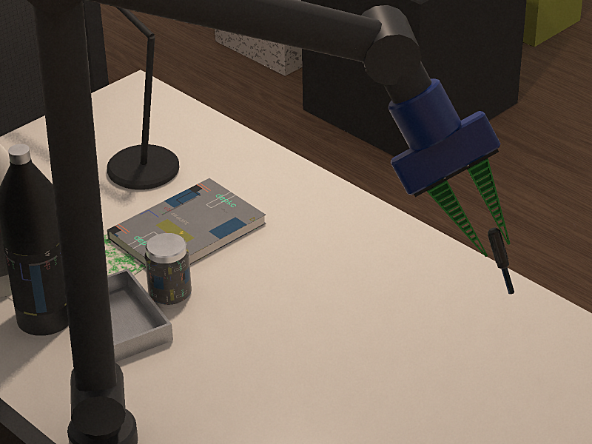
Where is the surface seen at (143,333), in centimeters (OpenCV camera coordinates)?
(-22.8, 16.6, 211.8)

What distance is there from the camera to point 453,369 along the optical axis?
2.093 metres

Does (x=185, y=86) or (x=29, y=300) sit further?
(x=185, y=86)

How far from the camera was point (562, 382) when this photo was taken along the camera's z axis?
2.066 metres

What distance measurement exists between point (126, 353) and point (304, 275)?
331 mm

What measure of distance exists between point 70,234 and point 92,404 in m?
0.271

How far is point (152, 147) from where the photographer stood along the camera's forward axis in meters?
2.556

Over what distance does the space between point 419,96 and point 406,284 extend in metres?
0.541

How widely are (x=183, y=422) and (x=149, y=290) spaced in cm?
28.3

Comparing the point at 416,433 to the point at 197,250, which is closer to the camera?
the point at 416,433

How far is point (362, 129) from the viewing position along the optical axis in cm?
368.6

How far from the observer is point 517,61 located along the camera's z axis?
3.749 meters

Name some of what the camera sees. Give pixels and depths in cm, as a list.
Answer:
- book (191, 219): 237.2 cm
- screwdriver (500, 255): 187.1 cm

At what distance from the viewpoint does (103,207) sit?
2.440 meters

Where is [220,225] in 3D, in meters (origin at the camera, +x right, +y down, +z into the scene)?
(-0.125, 0.006, 2.357)

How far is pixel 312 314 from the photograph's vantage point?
7.216 ft

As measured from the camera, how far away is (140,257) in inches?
90.83

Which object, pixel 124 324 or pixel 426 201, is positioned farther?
pixel 426 201
